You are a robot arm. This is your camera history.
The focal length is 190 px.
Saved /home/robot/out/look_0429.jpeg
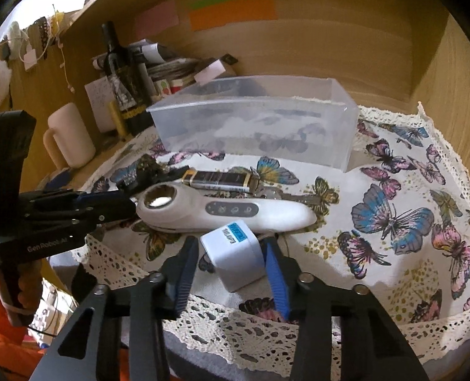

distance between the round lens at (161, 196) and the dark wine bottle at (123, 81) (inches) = 12.2
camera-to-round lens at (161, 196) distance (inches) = 6.1
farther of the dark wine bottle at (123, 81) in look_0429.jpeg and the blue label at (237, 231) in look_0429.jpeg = dark wine bottle
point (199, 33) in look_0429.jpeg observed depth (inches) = 13.5
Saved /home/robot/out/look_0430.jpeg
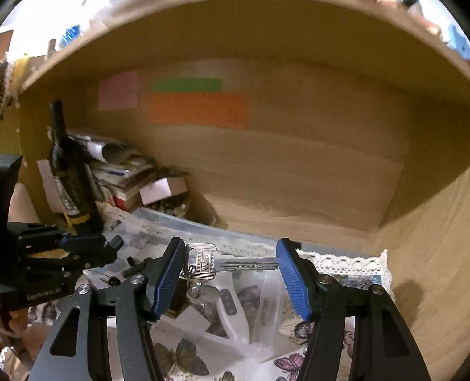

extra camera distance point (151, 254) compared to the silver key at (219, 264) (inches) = 7.7
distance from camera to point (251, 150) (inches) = 13.3
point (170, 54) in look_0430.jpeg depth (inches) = 10.4
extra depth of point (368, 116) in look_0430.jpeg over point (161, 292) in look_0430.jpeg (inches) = 7.1
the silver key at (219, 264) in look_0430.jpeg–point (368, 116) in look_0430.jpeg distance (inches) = 12.7
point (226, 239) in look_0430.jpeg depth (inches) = 13.1
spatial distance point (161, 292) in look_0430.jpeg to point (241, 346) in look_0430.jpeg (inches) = 7.8
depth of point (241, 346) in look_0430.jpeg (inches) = 7.2
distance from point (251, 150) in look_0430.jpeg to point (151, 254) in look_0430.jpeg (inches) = 10.3
